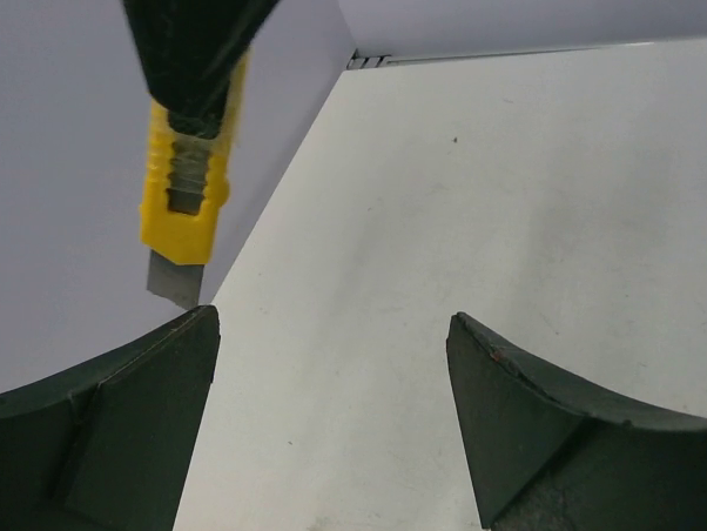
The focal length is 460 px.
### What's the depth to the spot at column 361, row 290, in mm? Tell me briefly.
519 mm or so.

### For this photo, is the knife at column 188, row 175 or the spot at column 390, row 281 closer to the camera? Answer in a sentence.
Pretty sure it's the knife at column 188, row 175.

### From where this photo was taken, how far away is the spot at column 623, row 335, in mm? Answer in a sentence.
That's 390 mm.

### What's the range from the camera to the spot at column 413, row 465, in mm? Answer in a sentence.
That's 397 mm.

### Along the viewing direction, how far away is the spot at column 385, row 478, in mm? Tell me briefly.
Roughly 399 mm from the viewpoint.

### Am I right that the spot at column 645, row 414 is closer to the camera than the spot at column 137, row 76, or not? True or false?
true

